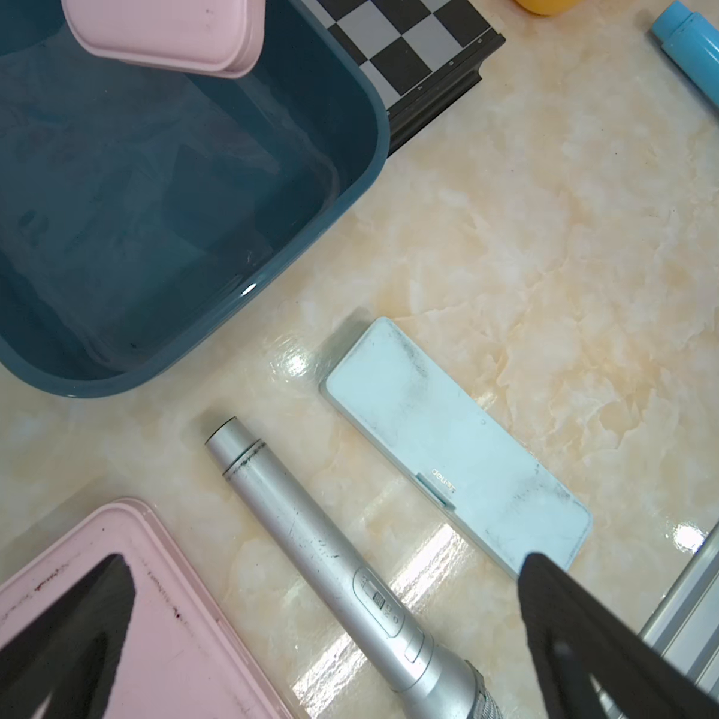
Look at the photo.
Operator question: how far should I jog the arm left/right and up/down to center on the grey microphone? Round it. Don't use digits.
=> six centimetres right, seventeen centimetres down
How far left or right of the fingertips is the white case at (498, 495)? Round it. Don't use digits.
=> eleven centimetres right
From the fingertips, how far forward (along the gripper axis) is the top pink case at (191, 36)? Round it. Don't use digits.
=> fourteen centimetres
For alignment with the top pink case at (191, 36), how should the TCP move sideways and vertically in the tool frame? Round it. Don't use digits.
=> six centimetres left, twelve centimetres up
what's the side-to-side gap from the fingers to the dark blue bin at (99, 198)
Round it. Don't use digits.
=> fifteen centimetres left
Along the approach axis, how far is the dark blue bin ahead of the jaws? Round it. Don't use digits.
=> twenty-two centimetres
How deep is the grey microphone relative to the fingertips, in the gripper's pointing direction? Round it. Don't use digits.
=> six centimetres
